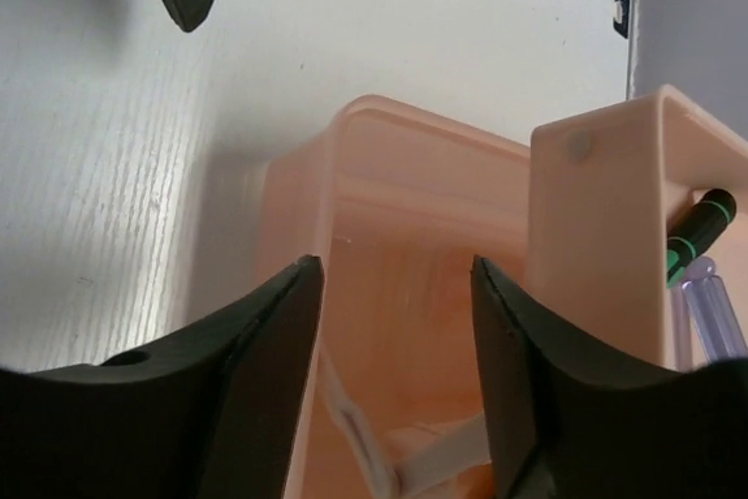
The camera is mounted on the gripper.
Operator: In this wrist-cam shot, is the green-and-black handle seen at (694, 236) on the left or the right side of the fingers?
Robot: right
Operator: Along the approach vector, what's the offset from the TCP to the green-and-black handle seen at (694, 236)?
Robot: 45 mm
